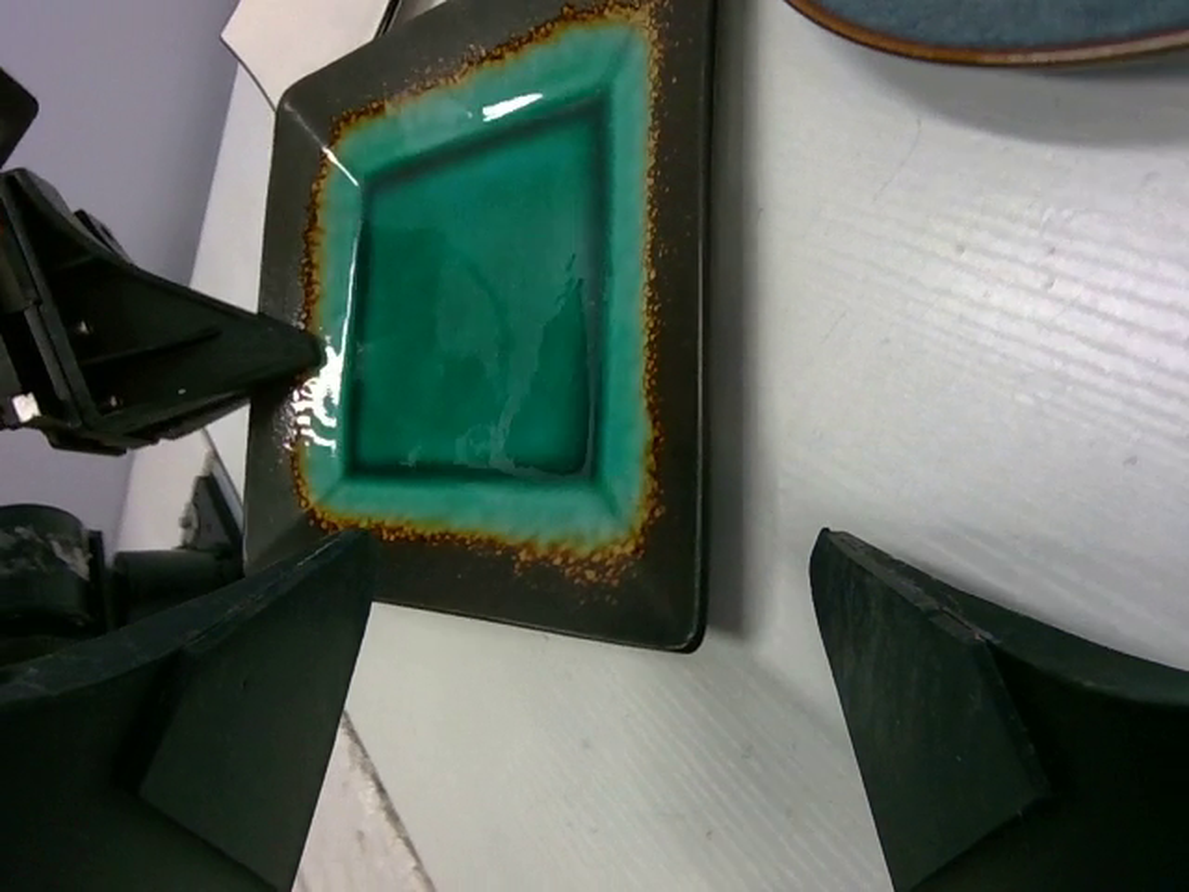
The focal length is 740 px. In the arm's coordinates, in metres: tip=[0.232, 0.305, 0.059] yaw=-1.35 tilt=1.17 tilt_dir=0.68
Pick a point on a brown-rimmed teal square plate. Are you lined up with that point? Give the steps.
Brown-rimmed teal square plate: at (485, 231)
Spot straight below the gripper: (749, 542)
Error right in the image: about -0.086 m
Error up in the image: about 0.103 m
Image right, in the arm's axes = (cos(yaw), sin(yaw)) = (cos(-1.35), sin(-1.35)) = (0.219, -0.976)
Image up, in the arm's axes = (-sin(yaw), cos(yaw)) = (0.976, 0.219)
Move = error right * image right + error up * image up = -0.086 * (0.219, -0.976) + 0.103 * (0.976, 0.219) = (0.082, 0.106) m
Target = tip + move = (0.232, 0.305) + (0.082, 0.106) = (0.314, 0.411) m
Distance to move = sqrt(0.082^2 + 0.106^2) = 0.134 m
Lined up (within 0.02 m)? 0.134 >= 0.02, so no
